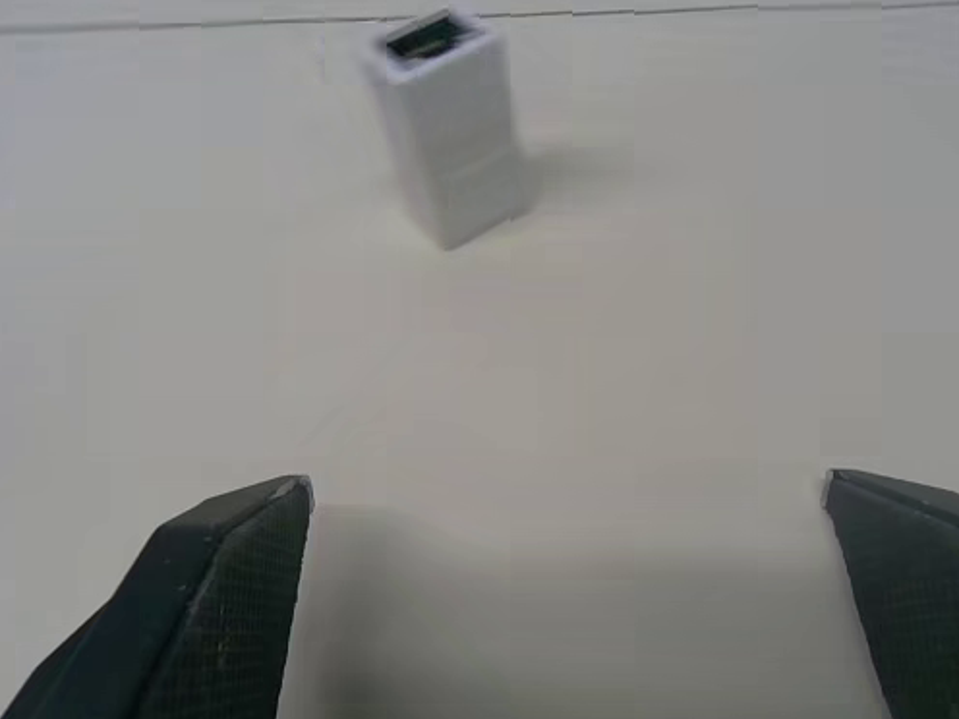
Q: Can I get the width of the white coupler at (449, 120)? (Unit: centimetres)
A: 2.1 centimetres.
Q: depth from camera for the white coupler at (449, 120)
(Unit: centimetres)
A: 11.9 centimetres.
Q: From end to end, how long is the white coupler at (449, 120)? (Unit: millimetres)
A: 37 millimetres.
